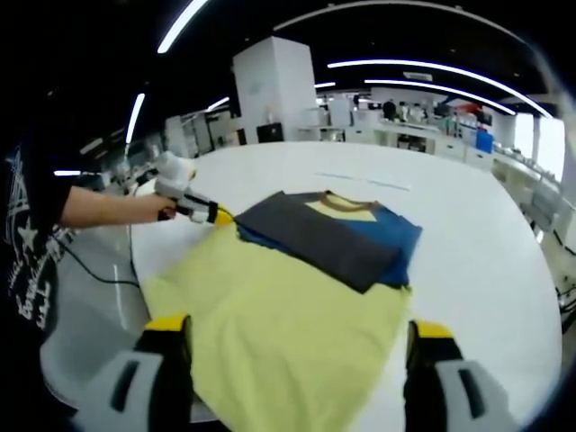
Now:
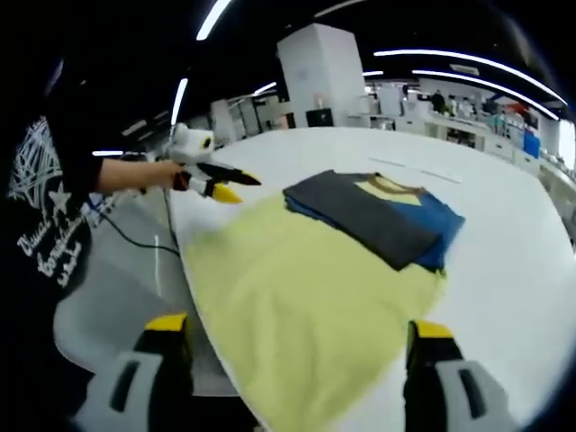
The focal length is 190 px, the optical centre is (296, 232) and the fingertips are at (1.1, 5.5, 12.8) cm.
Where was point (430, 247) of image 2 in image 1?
[392, 264]
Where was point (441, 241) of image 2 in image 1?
[402, 256]
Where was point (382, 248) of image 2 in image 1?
[343, 272]
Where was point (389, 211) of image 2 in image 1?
[344, 232]
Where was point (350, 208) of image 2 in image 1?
[304, 232]
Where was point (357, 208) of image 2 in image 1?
[312, 231]
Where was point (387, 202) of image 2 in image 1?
[341, 221]
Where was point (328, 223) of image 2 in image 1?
[284, 251]
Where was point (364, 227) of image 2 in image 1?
[321, 251]
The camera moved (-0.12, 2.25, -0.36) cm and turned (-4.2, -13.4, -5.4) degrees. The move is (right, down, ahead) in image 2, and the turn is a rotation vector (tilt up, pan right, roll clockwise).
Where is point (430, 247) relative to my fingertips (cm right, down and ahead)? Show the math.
Same point in image 1: (392, 264)
Lens distortion: too large to triangulate
Depth by eye ≈ 20.4 cm
Right of the camera ≈ 17.6 cm
Down from the camera ≈ 2.0 cm
Offset = (right, down, depth) - fingertips = (17.6, 2.0, 20.4) - (1.1, 5.5, 12.8) = (16.5, -3.5, 7.6) cm
Between the fingers? no
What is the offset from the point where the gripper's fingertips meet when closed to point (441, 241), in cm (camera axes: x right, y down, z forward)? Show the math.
Same point in image 1: (402, 256)
Lens distortion: too large to triangulate
Depth by eye ≈ 20.5 cm
Right of the camera ≈ 19.8 cm
Down from the camera ≈ 1.2 cm
Offset = (right, down, depth) - fingertips = (19.8, 1.2, 20.5) - (1.1, 5.5, 12.8) = (18.7, -4.3, 7.7) cm
Between the fingers? no
